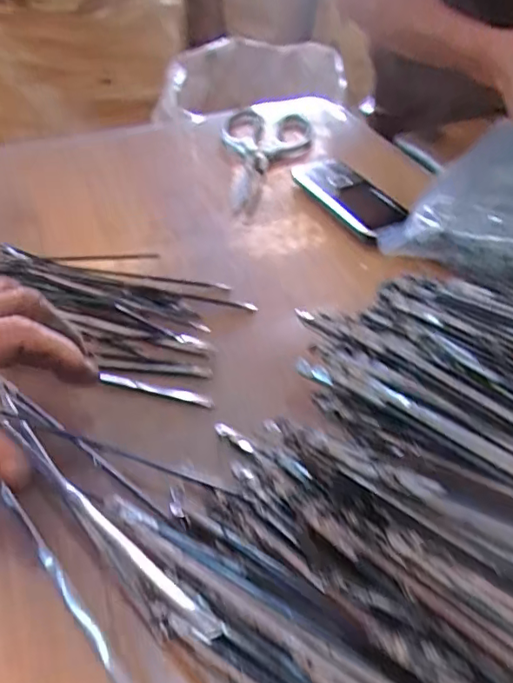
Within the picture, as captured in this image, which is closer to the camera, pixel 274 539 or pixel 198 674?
pixel 198 674

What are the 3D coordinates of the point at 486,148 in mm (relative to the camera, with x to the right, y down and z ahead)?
(201, -169, 465)

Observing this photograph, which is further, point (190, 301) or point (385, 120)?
point (385, 120)

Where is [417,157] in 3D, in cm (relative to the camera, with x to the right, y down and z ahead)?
(17.3, -19.7, 57.0)

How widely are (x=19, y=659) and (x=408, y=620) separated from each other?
163mm

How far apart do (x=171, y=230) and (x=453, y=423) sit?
0.289m

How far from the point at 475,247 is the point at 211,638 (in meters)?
0.296

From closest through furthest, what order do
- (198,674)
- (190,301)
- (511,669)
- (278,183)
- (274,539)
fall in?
(511,669)
(198,674)
(274,539)
(190,301)
(278,183)

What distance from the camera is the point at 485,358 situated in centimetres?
25.0

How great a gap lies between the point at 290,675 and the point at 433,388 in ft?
0.438

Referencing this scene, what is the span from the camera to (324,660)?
0.701 feet

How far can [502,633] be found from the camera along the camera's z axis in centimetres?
20.2

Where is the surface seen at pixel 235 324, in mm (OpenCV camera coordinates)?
(-15, -12, 364)

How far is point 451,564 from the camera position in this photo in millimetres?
213

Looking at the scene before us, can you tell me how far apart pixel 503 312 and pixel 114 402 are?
227 millimetres

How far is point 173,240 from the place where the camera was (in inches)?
17.04

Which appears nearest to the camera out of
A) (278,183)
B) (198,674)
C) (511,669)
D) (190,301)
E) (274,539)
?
(511,669)

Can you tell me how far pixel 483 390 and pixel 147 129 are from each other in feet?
1.633

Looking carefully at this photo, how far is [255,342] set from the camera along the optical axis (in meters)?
0.349

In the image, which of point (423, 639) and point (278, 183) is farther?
point (278, 183)

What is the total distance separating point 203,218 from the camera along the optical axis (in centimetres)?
45.1

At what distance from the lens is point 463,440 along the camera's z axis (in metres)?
0.230

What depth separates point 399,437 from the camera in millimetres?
236
